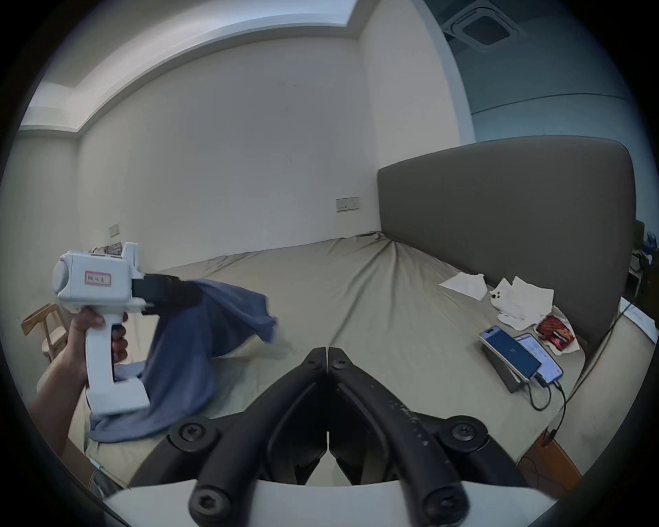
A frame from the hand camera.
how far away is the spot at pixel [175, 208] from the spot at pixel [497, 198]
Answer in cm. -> 189.7
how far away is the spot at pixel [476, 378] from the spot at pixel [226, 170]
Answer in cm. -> 165.2
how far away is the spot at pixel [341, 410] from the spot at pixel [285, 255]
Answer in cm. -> 117.3
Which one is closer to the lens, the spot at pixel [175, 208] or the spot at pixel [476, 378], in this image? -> spot at pixel [476, 378]
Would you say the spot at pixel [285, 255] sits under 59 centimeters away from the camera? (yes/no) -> no
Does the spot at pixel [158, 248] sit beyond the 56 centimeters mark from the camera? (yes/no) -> yes
